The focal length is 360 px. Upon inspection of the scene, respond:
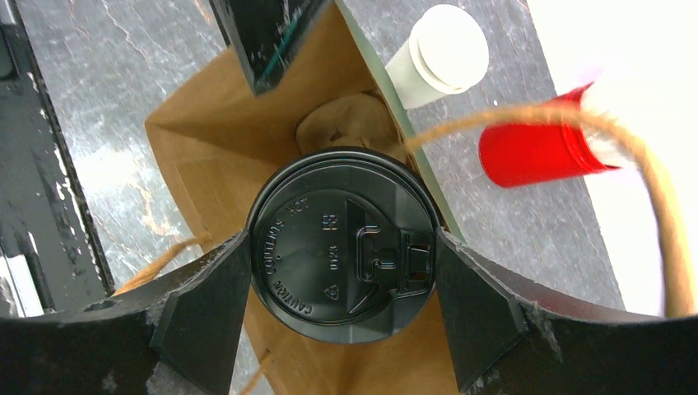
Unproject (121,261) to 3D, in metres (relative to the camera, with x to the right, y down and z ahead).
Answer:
(-0.218, 0.060, 0.340)

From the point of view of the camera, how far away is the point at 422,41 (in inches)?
13.91

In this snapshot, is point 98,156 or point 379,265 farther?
point 98,156

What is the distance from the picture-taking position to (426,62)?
0.353 meters

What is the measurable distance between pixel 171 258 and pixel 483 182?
16.72 inches

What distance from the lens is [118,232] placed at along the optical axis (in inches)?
13.47

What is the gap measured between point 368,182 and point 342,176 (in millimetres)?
10

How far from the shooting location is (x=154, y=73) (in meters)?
0.370

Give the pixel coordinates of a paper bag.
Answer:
(222, 140)

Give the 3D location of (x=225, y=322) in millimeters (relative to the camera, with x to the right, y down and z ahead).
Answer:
(-38, 39, 111)

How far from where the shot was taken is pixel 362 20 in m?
0.479

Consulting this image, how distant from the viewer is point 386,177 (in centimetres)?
14.3

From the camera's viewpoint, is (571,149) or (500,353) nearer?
(500,353)

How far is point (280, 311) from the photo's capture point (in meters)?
0.149

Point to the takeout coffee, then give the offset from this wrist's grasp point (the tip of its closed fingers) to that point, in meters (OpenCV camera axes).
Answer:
(342, 214), offset (-0.001, -0.011, -0.007)

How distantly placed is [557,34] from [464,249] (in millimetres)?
666

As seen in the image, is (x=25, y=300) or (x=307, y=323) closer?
(x=307, y=323)

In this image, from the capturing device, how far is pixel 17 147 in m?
0.318

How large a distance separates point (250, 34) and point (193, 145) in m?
0.099
